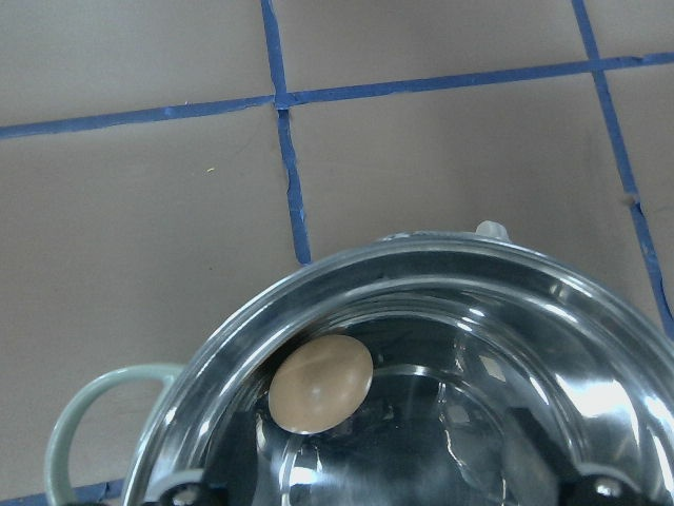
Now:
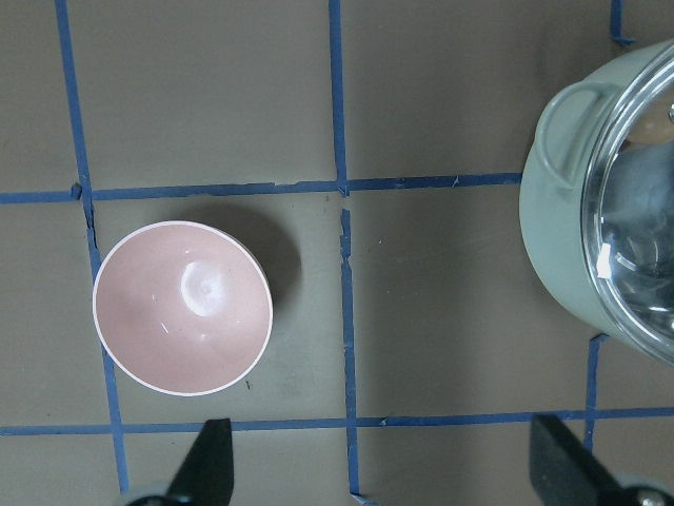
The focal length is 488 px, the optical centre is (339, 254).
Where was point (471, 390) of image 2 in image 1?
out of view
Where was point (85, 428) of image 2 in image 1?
out of view
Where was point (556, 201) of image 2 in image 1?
out of view
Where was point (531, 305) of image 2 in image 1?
out of view
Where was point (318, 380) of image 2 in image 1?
out of view
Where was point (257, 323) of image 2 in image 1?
out of view
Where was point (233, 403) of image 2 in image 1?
out of view
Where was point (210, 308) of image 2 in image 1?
out of view
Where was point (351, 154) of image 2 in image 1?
out of view
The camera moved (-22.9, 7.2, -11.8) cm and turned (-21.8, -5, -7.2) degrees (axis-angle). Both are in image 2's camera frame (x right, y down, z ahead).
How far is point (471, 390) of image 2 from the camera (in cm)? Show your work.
In image 1: out of view, so can't triangulate
Depth ≈ 48.4 cm
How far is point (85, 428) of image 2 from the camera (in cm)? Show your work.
In image 1: out of view, so can't triangulate
Depth ≈ 49.8 cm
